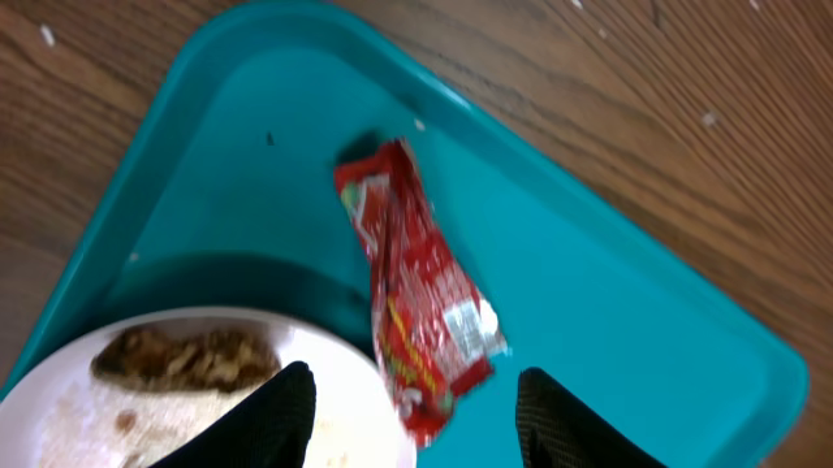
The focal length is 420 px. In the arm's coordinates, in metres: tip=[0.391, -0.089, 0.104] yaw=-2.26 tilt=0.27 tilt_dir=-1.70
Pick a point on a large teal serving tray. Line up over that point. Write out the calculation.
Large teal serving tray: pixel (218, 229)
Where the gripper would land: (368, 249)
Error right in the picture ≈ -0.062 m
Error up in the picture ≈ 0.007 m
Picture right, in the arm's axes = (cos(yaw), sin(yaw)) = (cos(-2.26), sin(-2.26)) = (-0.636, -0.772)
Picture up, in the arm's axes = (-sin(yaw), cos(yaw)) = (0.772, -0.636)
Move = error right × picture right + error up × picture up = -0.062 × (-0.636, -0.772) + 0.007 × (0.772, -0.636) = (0.045, 0.043) m
Goal = tip + move = (0.391, -0.089) + (0.045, 0.043) = (0.436, -0.046) m
Distance to move = √(0.045² + 0.043²) = 0.062 m
Lined up already (within 0.02 m)? 0.062 ≥ 0.02, so no
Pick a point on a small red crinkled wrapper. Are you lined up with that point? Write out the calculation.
Small red crinkled wrapper: pixel (437, 337)
Where the gripper would land: (368, 249)
Error right in the picture ≈ 0.033 m
Error up in the picture ≈ -0.048 m
Picture right, in the arm's axes = (cos(yaw), sin(yaw)) = (cos(-2.26), sin(-2.26)) = (-0.636, -0.772)
Picture up, in the arm's axes = (-sin(yaw), cos(yaw)) = (0.772, -0.636)
Move = error right × picture right + error up × picture up = 0.033 × (-0.636, -0.772) + (-0.048) × (0.772, -0.636) = (-0.058, 0.005) m
Goal = tip + move = (0.391, -0.089) + (-0.058, 0.005) = (0.333, -0.084) m
Distance to move = √((-0.058)² + 0.005²) = 0.058 m
Lined up (within 0.02 m)? 0.058 ≥ 0.02, so no
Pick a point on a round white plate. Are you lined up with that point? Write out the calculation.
Round white plate: pixel (61, 408)
Where the gripper would land: (368, 249)
Error right in the picture ≈ -0.136 m
Error up in the picture ≈ -0.072 m
Picture right, in the arm's axes = (cos(yaw), sin(yaw)) = (cos(-2.26), sin(-2.26)) = (-0.636, -0.772)
Picture up, in the arm's axes = (-sin(yaw), cos(yaw)) = (0.772, -0.636)
Move = error right × picture right + error up × picture up = -0.136 × (-0.636, -0.772) + (-0.072) × (0.772, -0.636) = (0.031, 0.151) m
Goal = tip + move = (0.391, -0.089) + (0.031, 0.151) = (0.422, 0.062) m
Distance to move = √(0.031² + 0.151²) = 0.154 m
Lined up (within 0.02 m)? 0.154 ≥ 0.02, so no
